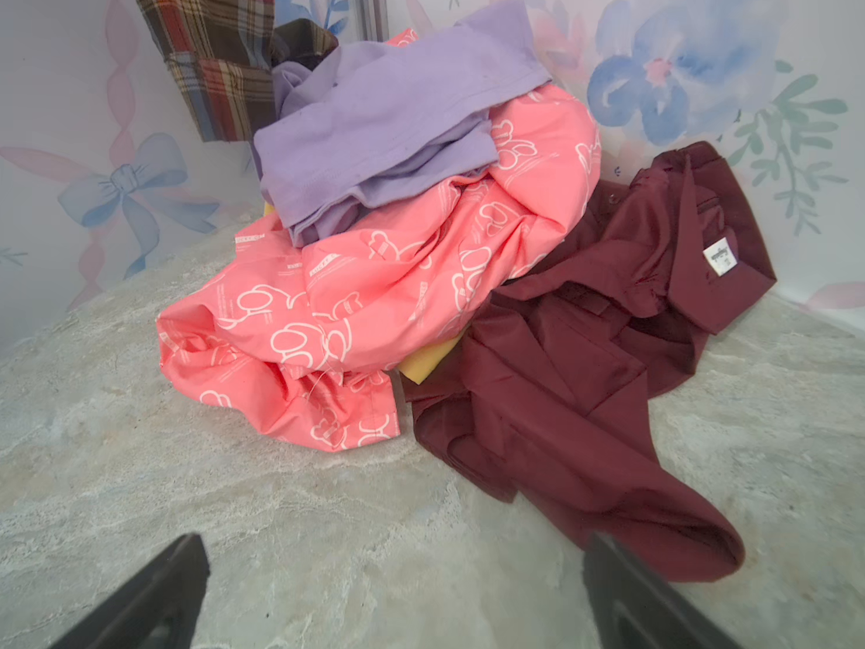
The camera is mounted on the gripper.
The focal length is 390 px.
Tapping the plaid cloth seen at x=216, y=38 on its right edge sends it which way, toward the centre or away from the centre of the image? Away from the centre
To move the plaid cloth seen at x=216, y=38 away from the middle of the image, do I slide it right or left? Left
